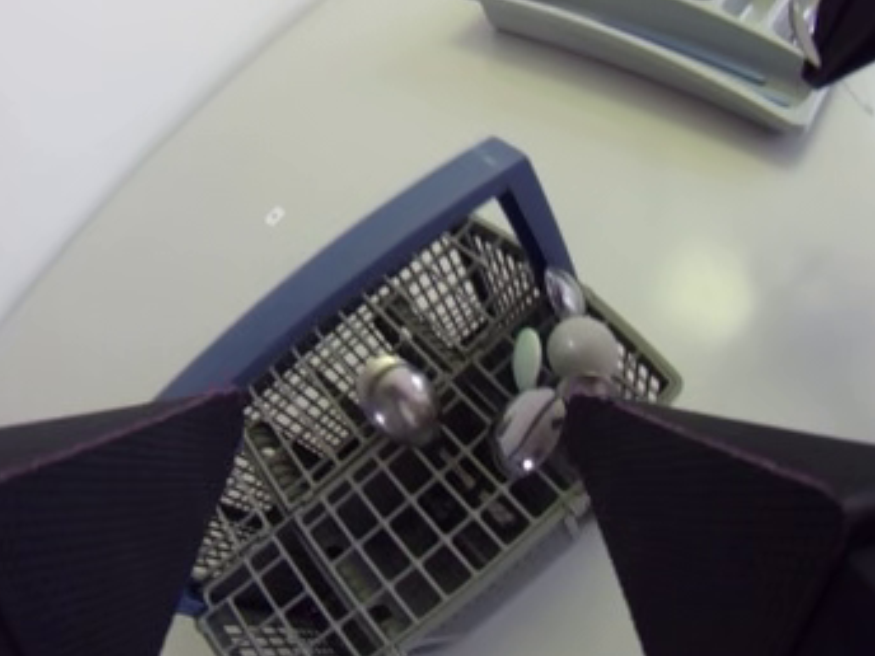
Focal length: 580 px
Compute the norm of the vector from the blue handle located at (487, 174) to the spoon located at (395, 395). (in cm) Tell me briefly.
Roughly 9.4 cm in a straight line.
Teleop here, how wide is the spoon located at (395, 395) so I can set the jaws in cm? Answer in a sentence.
It's about 2.7 cm across.
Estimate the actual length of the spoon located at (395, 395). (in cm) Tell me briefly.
close to 3.9 cm
